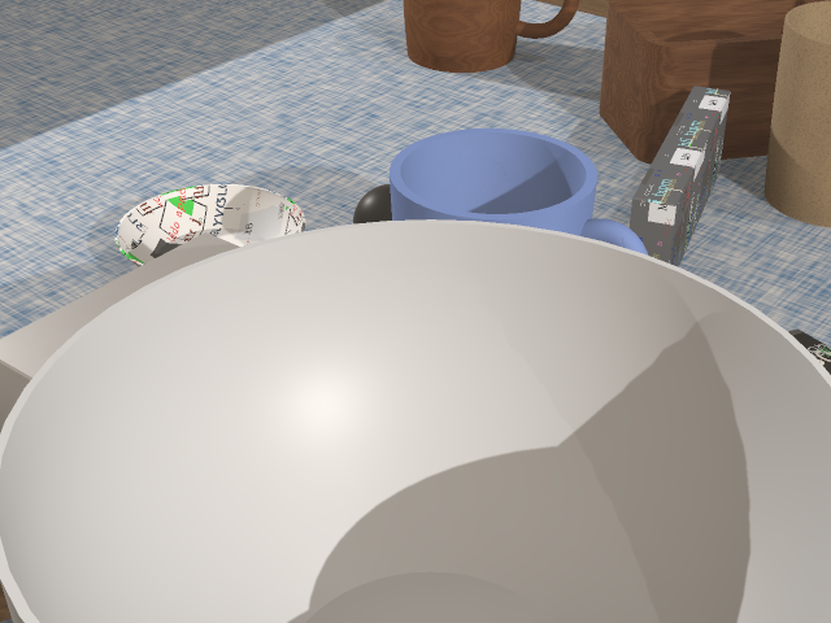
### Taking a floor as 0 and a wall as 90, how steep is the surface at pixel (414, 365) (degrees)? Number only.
61

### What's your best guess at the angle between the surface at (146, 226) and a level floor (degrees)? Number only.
46

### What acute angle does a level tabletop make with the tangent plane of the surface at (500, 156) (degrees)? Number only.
88

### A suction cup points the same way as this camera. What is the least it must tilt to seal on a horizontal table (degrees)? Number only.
58

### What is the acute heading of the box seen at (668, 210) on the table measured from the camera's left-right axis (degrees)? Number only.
68

